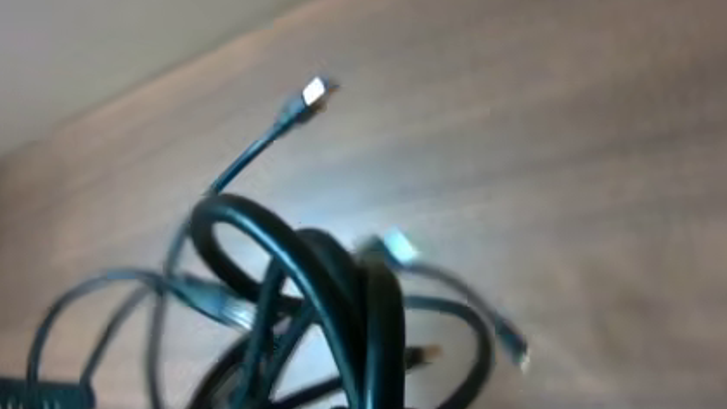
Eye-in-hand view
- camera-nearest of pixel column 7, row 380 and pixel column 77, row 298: Pixel column 7, row 380
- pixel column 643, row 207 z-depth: 34.9 cm
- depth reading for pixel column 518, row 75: 42.0 cm
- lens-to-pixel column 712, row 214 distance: 32.7 cm
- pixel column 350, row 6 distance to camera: 53.4 cm
